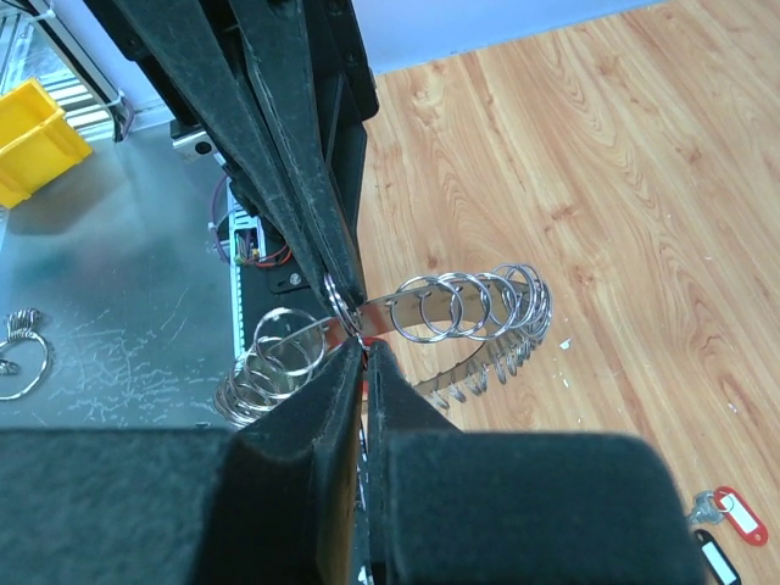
Question: How far off is the red-tagged key from whoever took this picture? Report lengths in cm.
Answer: 41.2 centimetres

Question: By how much, and which way, is the red-tagged key off to the side of the gripper? Report lengths in cm.
Answer: right 30.8 centimetres

